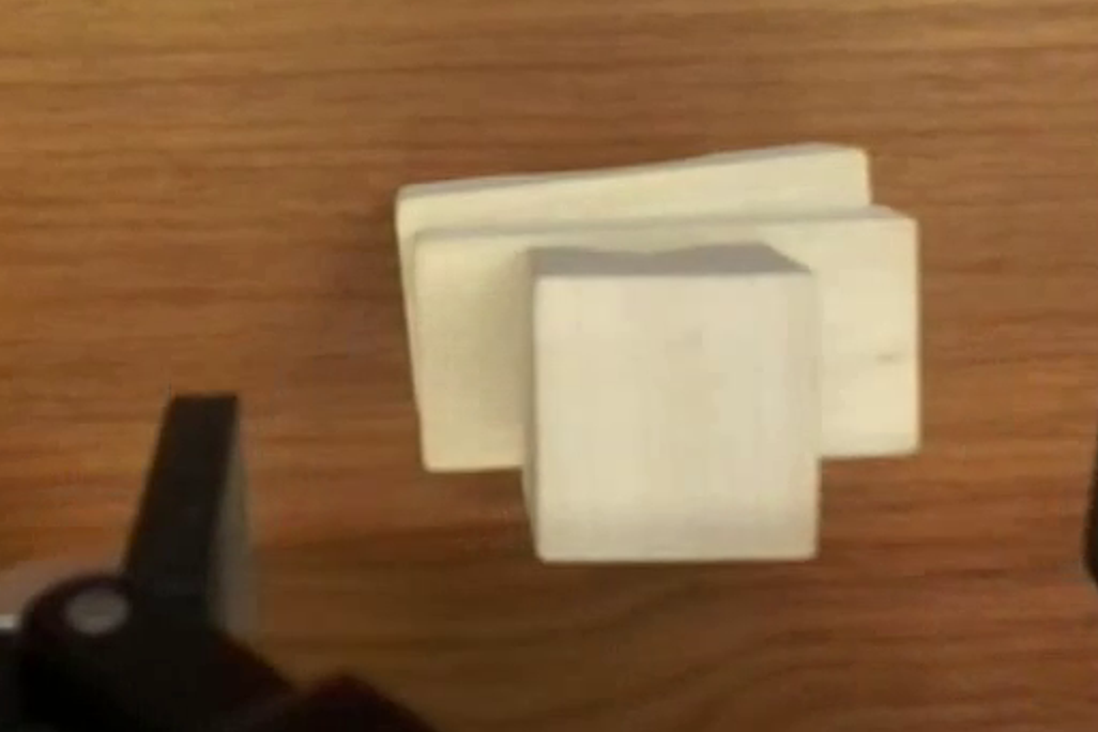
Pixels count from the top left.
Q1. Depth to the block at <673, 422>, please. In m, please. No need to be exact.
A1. approx. 0.19 meters

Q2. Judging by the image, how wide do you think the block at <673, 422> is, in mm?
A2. approx. 34 millimeters

